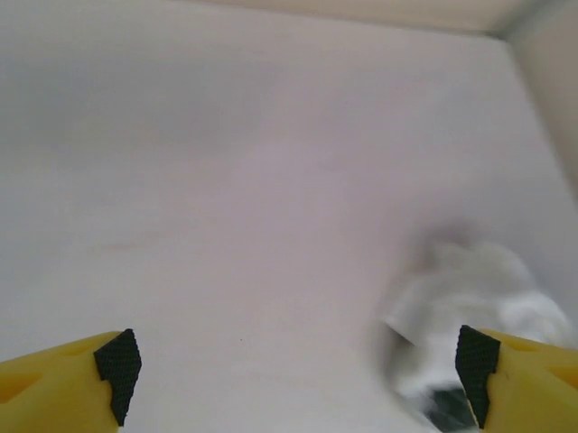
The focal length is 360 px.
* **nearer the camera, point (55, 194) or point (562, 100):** point (55, 194)
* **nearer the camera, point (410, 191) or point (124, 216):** point (124, 216)
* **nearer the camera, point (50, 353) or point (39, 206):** point (50, 353)
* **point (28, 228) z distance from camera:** 28.8 centimeters
